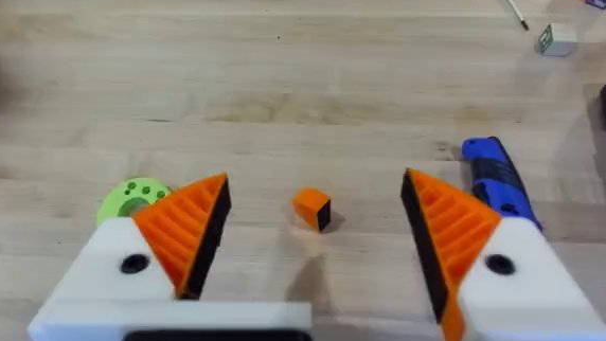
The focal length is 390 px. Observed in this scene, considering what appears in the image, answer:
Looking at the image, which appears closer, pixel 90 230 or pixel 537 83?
pixel 90 230

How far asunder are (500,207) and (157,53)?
49.1 cm

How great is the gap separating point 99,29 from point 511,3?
612mm

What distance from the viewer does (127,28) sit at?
1.905 feet

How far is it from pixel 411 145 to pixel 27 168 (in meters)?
0.487

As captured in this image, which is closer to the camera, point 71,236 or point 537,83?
point 71,236

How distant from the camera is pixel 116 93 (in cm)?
53.4

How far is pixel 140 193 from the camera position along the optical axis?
1.480 feet

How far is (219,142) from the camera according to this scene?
0.494 m

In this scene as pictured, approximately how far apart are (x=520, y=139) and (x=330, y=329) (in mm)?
320

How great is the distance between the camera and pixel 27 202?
47.7 cm

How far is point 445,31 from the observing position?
1.778 feet

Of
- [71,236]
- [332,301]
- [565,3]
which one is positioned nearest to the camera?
[332,301]

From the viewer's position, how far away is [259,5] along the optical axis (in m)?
0.582

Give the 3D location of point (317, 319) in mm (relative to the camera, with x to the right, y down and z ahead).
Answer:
(15, 155, 407)

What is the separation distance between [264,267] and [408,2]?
16.93 inches

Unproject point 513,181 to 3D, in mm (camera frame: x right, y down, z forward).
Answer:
(224, 12, 412)

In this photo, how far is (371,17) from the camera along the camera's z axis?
560mm

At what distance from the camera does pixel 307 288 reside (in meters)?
0.419

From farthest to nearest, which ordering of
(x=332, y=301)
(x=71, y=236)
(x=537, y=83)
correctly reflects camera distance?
(x=537, y=83) > (x=71, y=236) > (x=332, y=301)

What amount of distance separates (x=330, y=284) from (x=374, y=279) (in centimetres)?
4.8

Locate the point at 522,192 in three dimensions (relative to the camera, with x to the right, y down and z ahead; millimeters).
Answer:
(233, 23, 410)

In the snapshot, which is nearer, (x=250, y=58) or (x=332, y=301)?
(x=332, y=301)
